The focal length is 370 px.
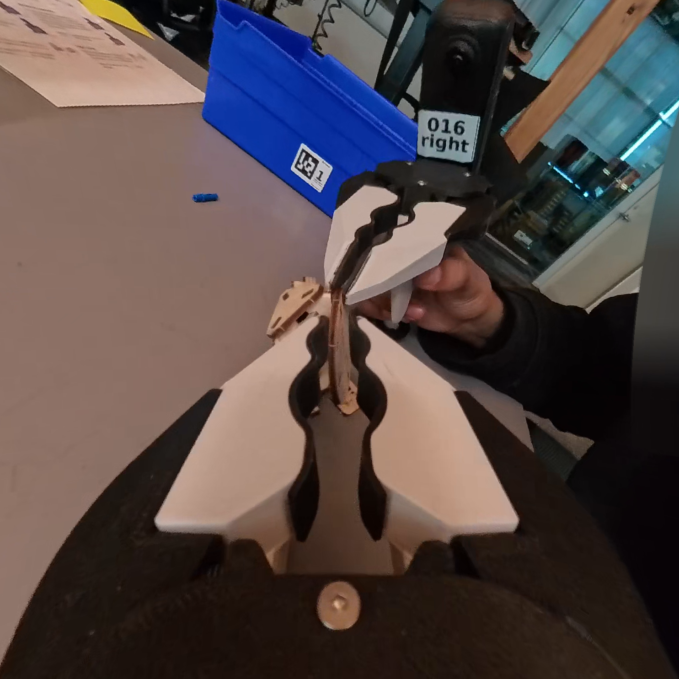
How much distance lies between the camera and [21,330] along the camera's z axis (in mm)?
164

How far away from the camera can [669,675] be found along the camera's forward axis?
4.5cm

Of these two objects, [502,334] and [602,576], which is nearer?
[602,576]

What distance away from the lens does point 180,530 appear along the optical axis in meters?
0.06

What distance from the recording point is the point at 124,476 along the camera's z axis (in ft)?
0.23

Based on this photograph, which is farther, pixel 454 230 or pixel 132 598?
pixel 454 230

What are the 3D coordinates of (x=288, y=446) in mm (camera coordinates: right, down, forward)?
(-11, 23, 78)

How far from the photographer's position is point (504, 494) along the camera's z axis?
0.221ft

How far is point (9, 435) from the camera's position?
13.6cm

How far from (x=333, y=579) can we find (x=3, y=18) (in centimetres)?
50.5

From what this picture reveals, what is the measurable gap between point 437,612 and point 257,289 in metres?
0.24

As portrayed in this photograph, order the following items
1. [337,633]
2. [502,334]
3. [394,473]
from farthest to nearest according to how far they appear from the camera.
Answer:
[502,334]
[394,473]
[337,633]

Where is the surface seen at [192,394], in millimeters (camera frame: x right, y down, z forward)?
(-73, 29, 185)

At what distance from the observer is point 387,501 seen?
0.07 meters

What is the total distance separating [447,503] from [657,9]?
6098mm

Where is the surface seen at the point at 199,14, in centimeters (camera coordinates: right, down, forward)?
(-72.4, -167.9, 200.7)

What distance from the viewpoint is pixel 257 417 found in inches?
3.37

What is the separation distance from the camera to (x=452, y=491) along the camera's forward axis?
68mm

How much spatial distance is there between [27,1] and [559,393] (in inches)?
25.14

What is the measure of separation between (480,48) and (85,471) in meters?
0.27

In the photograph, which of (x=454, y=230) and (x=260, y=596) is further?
(x=454, y=230)

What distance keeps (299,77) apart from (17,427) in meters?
0.36

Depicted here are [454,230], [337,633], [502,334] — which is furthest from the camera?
[502,334]
